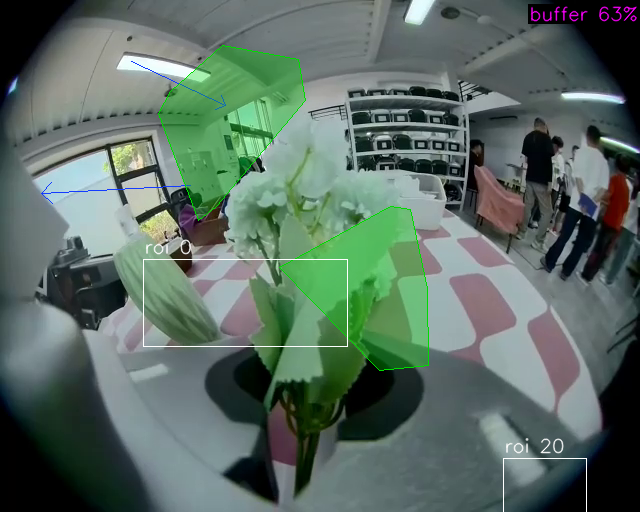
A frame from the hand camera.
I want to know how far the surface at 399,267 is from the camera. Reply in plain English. It's roughly 7.2 in from the lens.
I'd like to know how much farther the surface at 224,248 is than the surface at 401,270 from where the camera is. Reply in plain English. Around 6.4 in deeper.
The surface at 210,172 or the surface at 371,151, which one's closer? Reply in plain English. Should be the surface at 371,151.
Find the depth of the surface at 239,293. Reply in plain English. About 7.6 in.
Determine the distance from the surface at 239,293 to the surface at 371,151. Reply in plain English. The distance is about 99.4 in.
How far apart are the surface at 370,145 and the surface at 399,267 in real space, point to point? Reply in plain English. Close to 97.8 in.
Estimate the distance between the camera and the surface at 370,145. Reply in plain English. About 75.9 in from the camera.
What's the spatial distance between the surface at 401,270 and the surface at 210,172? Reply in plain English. Just about 147.1 in.
